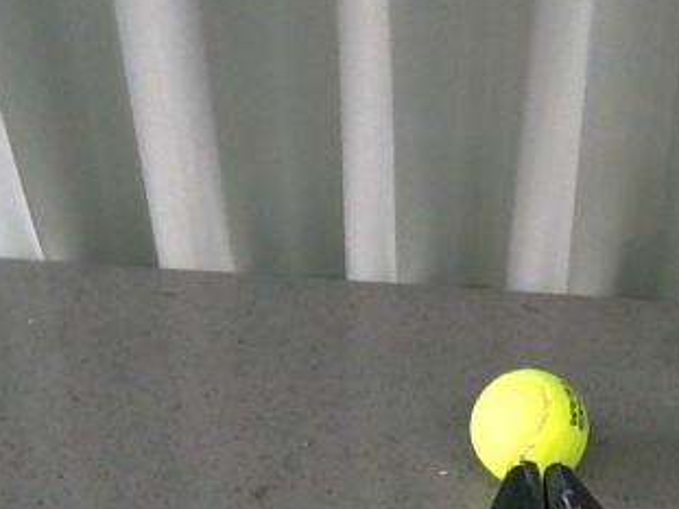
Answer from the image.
How far from the camera would you say the tennis ball at (531, 422) is?

45.5 centimeters

Relative to the camera, is the surface at (472, 350) farther off than the surface at (193, 239)?

nope

What's the distance to the surface at (62, 435) from the camera position?

53.8 centimeters

What is the distance between the camera and the surface at (293, 276)?

71.8 centimeters

How far away from the viewer does the surface at (260, 114) sit?

67.3 centimeters

Given the surface at (105, 470) and the surface at (73, 180), return the one farther from the camera.

the surface at (73, 180)

What's the distance between the surface at (293, 276) and the tennis ball at (531, 422)?

30.5 centimeters

